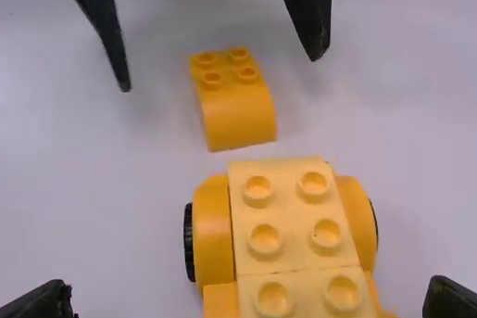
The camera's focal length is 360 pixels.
estimated width of the yellow block at pixel <232, 92>: 3 cm
sensor-to-yellow block at pixel <232, 92> distance: 16 cm
